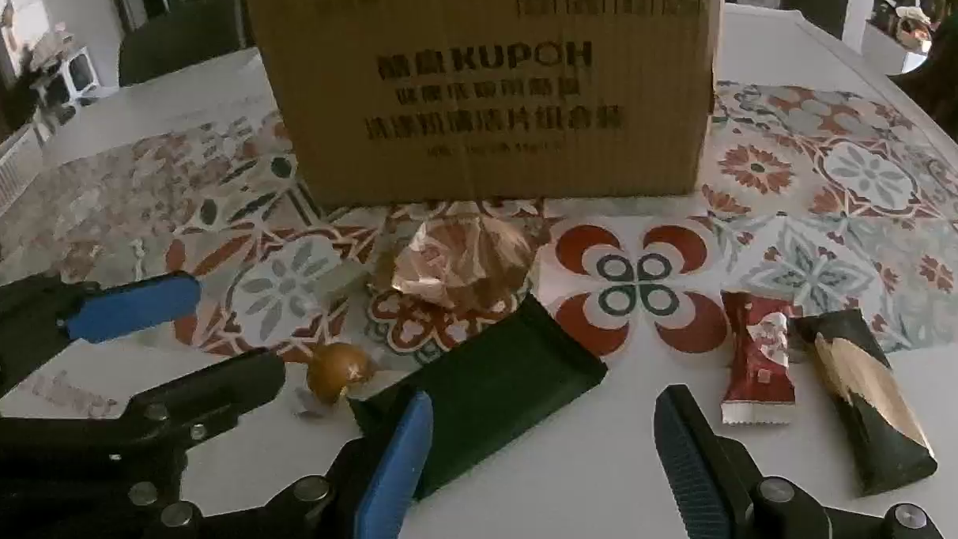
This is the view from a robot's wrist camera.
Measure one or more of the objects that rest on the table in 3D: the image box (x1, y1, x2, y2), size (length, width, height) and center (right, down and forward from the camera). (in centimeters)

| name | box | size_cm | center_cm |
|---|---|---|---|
| red candy packet | [722, 292, 795, 424] | [5.3, 3.0, 1.9] | [10.7, 3.7, 16.5] |

